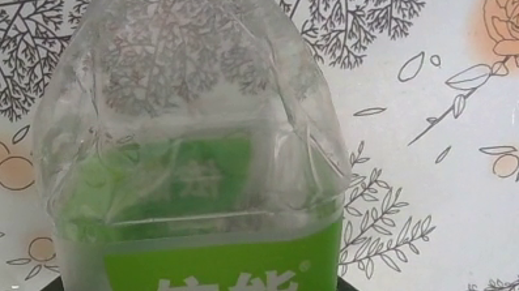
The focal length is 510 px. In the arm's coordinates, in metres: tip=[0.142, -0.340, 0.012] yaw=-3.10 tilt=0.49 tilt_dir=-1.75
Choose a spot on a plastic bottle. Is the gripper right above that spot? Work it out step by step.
Plastic bottle: pixel (194, 166)
Going straight down, the gripper lands at: (205, 267)
Error right in the picture ≈ -0.006 m
Error up in the picture ≈ 0.048 m
Picture right, in the arm's axes = (cos(yaw), sin(yaw)) = (cos(-3.10), sin(-3.10)) = (-0.999, -0.042)
Picture up, in the arm's axes = (-sin(yaw), cos(yaw)) = (0.042, -0.999)
Move = error right × picture right + error up × picture up = -0.006 × (-0.999, -0.042) + 0.048 × (0.042, -0.999) = (0.008, -0.048) m
Target = tip + move = (0.142, -0.340) + (0.008, -0.048) = (0.150, -0.388) m
Distance to move = √(0.008² + (-0.048)²) = 0.049 m
Lined up (within 0.02 m)? 0.049 ≥ 0.02, so no
